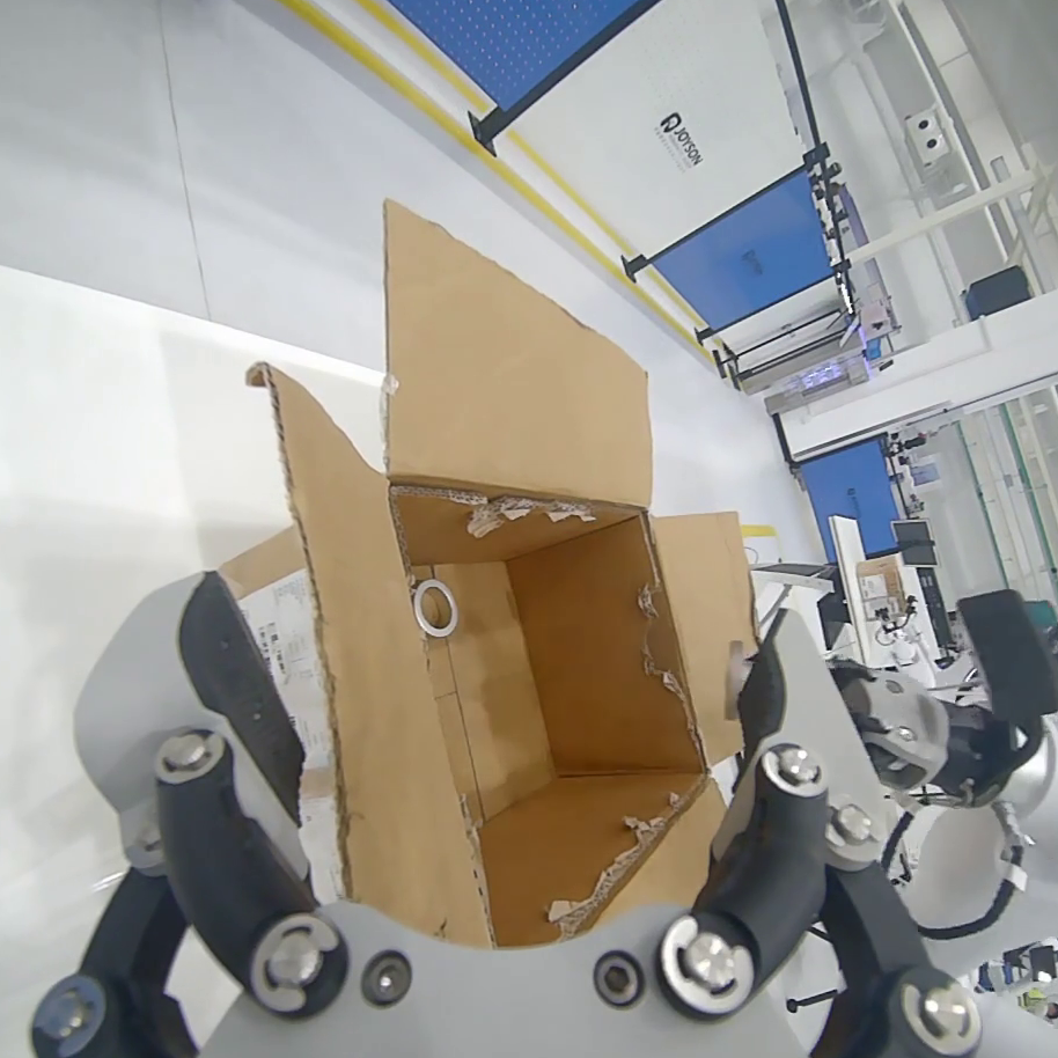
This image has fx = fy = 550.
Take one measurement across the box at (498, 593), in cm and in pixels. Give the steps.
Physical size ≈ 33.4 cm
Opposite edges: (386, 296), (614, 897)
Size in pixels = √((614 - 386)² + (897 - 296)²) = 643 px
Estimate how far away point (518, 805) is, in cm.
48.1
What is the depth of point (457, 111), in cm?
191.9
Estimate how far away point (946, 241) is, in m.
4.577
